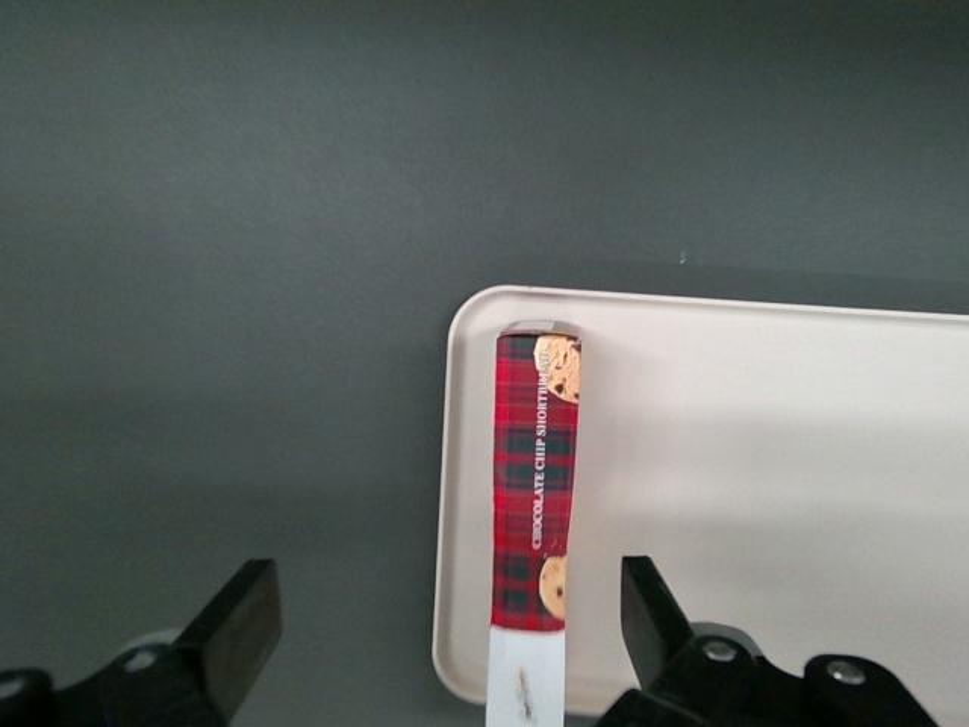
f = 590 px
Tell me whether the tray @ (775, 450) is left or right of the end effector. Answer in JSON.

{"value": "right"}

